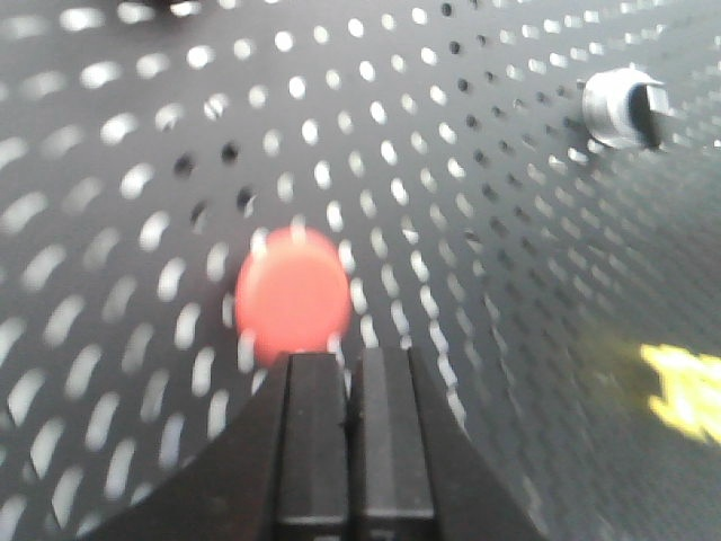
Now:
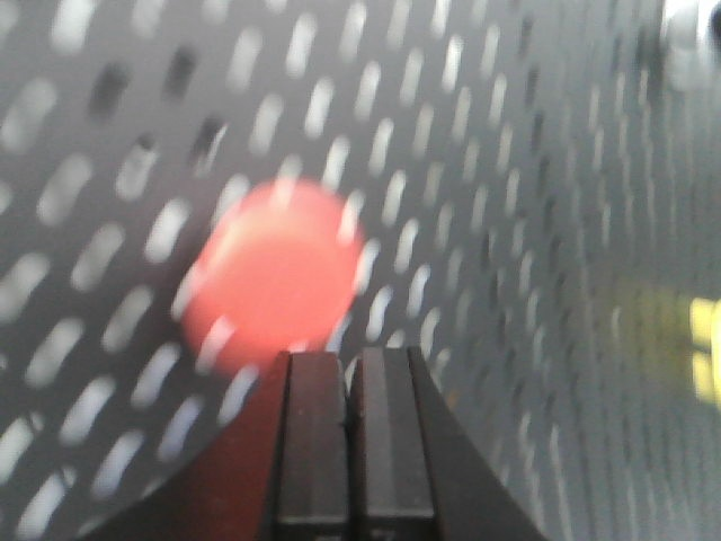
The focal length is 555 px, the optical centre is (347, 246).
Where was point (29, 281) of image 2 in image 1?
[114, 299]
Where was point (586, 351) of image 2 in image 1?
[570, 388]
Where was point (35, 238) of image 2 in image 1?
[120, 268]
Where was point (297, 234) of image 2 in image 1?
[309, 268]
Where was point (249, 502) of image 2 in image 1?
on the gripper
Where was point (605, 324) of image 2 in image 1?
[587, 364]
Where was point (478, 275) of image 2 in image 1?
[463, 313]
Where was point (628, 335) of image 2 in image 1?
[611, 377]
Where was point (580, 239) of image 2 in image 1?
[556, 287]
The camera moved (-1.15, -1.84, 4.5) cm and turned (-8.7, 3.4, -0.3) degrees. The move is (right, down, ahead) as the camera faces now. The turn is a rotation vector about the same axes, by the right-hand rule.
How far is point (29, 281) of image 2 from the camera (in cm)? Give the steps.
In image 1: (114, 299)
Lens distortion: small
Corrected for the turn = (114, 299) rotated by (8.7, -3.4, 0.3) degrees = (75, 213)
Shift in y = 213 - 281 = -68 px
Pixels from centre = 213 - 246 = -33 px
Depth = (focal length * move down - pixels from centre * move ahead) / shift = (555 * (-1.84) - (-33) * 4.5) / (-68) = (-1021.2 - (-148.5)) / (-68) = -872.7 / (-68) = 12.8 cm
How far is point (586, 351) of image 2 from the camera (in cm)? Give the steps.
In image 1: (570, 388)
Lens distortion: small
Corrected for the turn = (570, 388) rotated by (8.7, -3.4, 0.3) degrees = (527, 300)
Shift in x = 527 - 586 = -59 px
Pixels from centre = 527 - 347 = 180 px
Depth = (focal length * move right - pixels from centre * move ahead) / shift = (555 * (-1.15) - 180 * 4.5) / (-59) = (-638.25 - 810) / (-59) = -1448.25 / (-59) = 24.5 cm
